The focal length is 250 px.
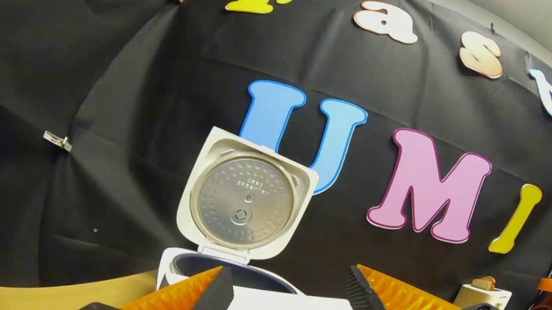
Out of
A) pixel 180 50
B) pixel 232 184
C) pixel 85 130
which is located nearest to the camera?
pixel 232 184

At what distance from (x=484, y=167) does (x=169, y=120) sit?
3.112 ft

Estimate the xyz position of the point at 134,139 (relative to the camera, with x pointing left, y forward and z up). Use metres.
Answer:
(0.432, 0.671, 0.054)

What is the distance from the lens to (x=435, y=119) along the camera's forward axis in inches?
23.59

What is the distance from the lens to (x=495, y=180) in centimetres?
52.4

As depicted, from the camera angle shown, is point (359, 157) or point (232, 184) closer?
point (232, 184)

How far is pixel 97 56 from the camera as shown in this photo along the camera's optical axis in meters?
0.570

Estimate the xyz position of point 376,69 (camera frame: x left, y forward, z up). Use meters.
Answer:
(-0.296, 0.663, 0.296)

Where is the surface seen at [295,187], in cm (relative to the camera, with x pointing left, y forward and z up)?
(-3.8, 48.8, -7.4)

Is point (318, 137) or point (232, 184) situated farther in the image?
point (318, 137)

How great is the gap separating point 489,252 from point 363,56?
80.9 centimetres

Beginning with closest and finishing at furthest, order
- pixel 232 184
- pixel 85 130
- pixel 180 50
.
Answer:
pixel 232 184, pixel 85 130, pixel 180 50

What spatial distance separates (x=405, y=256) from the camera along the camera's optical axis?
569 millimetres

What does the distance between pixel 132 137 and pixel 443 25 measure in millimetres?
1216

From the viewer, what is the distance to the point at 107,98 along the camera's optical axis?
0.633 meters

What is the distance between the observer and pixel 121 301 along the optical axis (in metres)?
0.297

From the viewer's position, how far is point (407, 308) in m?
0.078

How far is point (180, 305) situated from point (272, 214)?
1.292 feet

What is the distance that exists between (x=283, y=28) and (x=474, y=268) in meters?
1.080

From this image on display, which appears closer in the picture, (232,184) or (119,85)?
(232,184)

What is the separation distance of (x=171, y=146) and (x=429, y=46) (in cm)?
92.7

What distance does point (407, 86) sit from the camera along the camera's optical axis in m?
0.637

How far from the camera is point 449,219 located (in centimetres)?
54.3
